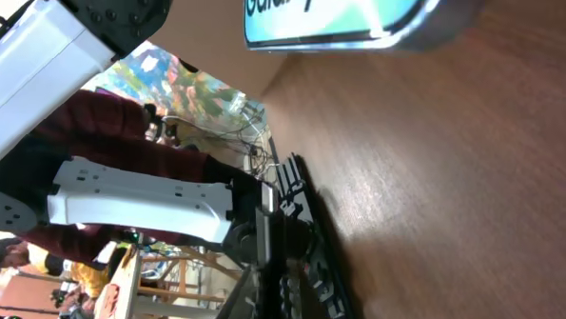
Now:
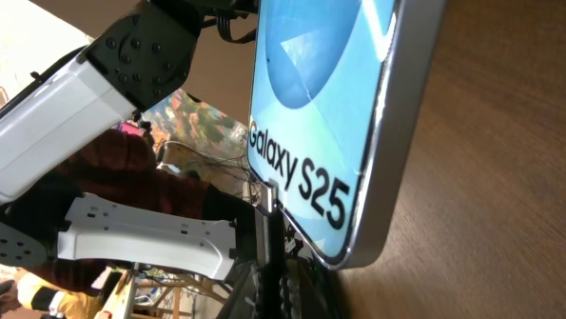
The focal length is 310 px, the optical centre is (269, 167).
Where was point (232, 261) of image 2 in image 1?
[229, 223]
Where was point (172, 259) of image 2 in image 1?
[168, 222]
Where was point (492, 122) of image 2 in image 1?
[501, 69]
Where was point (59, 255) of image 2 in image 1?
[51, 220]
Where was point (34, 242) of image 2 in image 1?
[23, 206]
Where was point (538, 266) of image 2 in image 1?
[547, 214]
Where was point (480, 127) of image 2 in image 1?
[489, 75]
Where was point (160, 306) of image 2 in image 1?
[167, 279]
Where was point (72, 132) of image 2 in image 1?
[48, 83]
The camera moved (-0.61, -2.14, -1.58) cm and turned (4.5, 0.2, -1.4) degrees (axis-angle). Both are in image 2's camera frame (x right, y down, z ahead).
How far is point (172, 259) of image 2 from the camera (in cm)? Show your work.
Same point in image 1: (168, 222)
Lens distortion: small
Without the rotation = (168, 222) rotated by (-4.5, -0.2, 1.4) degrees = (163, 245)
Disparity in y = 245 - 259 = -14 px
Pixels from centre = 245 - 167 = 78 px
Depth = (focal length * move down - pixels from centre * move ahead) / disparity = (310 * (-2.14) - 78 * (-1.58)) / (-14) = (-663.4 - (-123.24)) / (-14) = -540.16 / (-14) = 38.6 cm
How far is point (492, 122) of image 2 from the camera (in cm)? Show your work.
Same point in image 1: (501, 69)
Lens distortion: small
Without the rotation = (501, 69) rotated by (-4.5, -0.2, 1.4) degrees = (497, 101)
Disparity in y = 101 - 122 = -21 px
Pixels from centre = 101 - 167 = -66 px
Depth = (focal length * move down - pixels from centre * move ahead) / disparity = (310 * (-2.14) - (-66) * (-1.58)) / (-21) = (-663.4 - 104.28) / (-21) = -767.68 / (-21) = 36.6 cm
